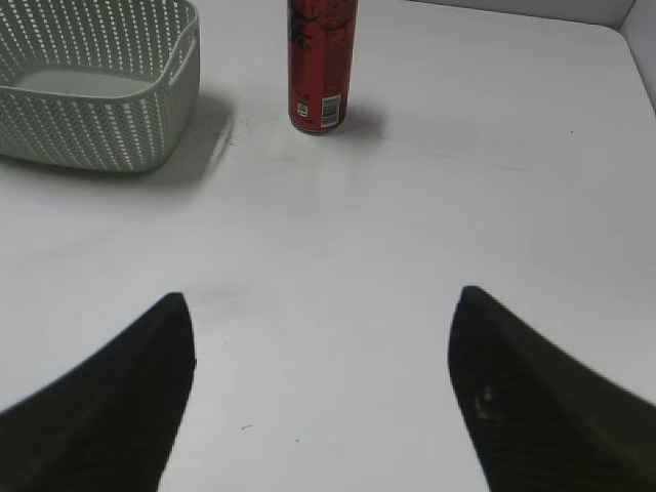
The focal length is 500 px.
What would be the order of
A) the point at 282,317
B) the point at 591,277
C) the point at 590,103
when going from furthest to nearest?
1. the point at 590,103
2. the point at 591,277
3. the point at 282,317

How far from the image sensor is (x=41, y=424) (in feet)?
0.225

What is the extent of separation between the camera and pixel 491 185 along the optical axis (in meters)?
0.432

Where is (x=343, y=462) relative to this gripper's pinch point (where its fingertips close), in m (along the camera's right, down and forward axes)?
(0.009, 0.108, 0.166)

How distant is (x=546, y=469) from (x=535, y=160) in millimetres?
417

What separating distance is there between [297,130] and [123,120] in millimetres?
162

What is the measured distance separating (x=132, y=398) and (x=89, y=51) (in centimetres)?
48.8

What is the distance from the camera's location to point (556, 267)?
0.380 m

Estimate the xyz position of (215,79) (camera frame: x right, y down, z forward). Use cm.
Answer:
(-11.6, -15.0, 51.1)

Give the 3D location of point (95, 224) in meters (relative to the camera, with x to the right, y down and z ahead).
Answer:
(-0.179, -0.002, 0.387)

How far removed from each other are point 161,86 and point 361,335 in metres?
0.224

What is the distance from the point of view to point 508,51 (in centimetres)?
56.4

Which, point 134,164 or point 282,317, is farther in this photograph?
point 134,164

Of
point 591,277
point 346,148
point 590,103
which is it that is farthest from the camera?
point 590,103

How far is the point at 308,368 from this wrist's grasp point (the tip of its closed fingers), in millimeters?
211

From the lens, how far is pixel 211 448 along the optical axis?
0.948ft

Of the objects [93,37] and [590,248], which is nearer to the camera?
[590,248]

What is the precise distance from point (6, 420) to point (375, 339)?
0.280 meters

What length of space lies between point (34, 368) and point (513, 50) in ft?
1.782

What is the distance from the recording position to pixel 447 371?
0.323 metres

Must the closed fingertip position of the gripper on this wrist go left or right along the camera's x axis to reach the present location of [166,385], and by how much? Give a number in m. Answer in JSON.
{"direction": "left", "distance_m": 0.031}

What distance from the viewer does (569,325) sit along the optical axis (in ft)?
1.144

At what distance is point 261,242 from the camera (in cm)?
38.3

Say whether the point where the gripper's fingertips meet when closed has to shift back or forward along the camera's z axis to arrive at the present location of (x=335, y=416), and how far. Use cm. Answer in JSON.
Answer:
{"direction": "forward", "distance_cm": 18.2}

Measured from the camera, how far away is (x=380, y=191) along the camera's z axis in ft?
1.386

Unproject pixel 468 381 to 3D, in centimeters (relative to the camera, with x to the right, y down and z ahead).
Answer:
(3.0, 3.4, 11.0)

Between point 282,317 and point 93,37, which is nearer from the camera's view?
point 282,317
